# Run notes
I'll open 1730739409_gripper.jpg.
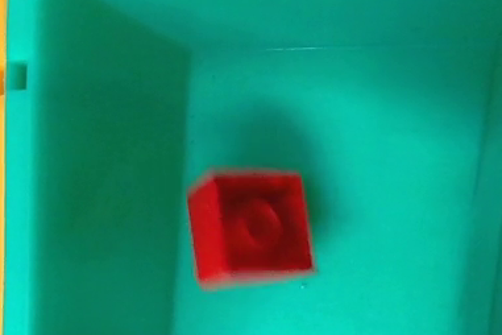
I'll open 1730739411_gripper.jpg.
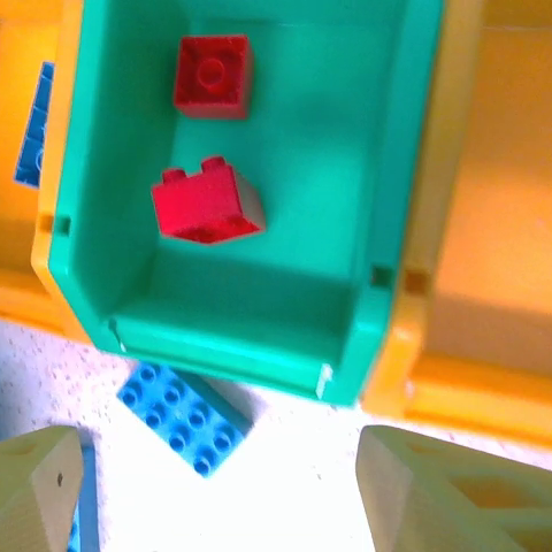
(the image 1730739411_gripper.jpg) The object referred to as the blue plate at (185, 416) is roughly 6 centimetres long.
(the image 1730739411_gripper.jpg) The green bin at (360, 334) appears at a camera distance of 14 centimetres.
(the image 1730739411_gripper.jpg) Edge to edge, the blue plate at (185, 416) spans 3 centimetres.
